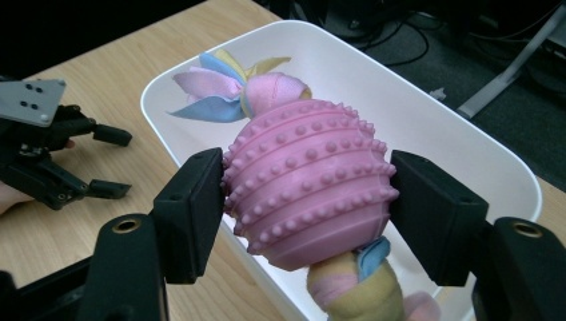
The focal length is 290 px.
**What is the Euclidean distance between the surface at (449, 277) and the pink studded toy near (310, 186)?**
0.043 metres

**What is the Euclidean distance between the surface at (438, 24) and the surface at (362, 109)?**
1.787 metres

**What is the Euclidean distance between the surface at (506, 241) and the surface at (543, 261)?**
0.007 metres

**What is the Euclidean distance between the surface at (179, 127) and the surface at (99, 131)?**
0.140 metres

